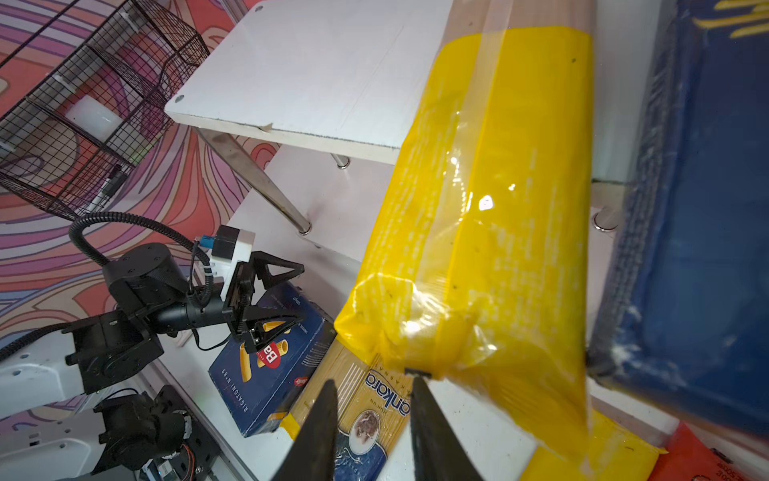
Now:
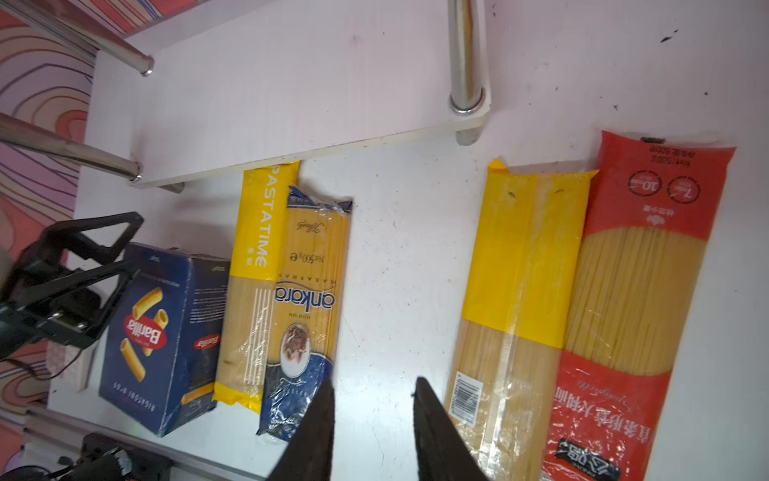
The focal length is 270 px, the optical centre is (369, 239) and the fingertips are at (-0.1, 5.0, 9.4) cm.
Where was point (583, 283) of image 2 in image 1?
out of view
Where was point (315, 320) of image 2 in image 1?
[389, 418]
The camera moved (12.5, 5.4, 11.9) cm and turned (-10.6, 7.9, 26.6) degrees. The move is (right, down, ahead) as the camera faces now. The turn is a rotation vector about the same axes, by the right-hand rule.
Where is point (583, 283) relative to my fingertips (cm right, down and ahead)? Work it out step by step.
Match in image 1: out of view, so can't triangulate
Estimated depth ≈ 22.9 cm
Right of the camera ≈ 18.3 cm
Down from the camera ≈ 3.5 cm
Offset = (right, down, depth) - fingertips = (18.3, 3.5, 22.9) - (-0.1, 5.0, 9.4) = (18.4, -1.5, 13.5) cm
If I closed now, would that point be between the fingertips? no
